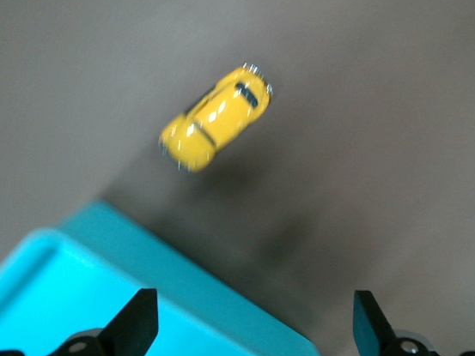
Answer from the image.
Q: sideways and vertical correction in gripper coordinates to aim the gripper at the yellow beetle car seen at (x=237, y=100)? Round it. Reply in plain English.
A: The gripper should go 0.02 metres left and 0.11 metres up.
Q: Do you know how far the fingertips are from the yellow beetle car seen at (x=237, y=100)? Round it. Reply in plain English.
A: Close to 0.17 metres.
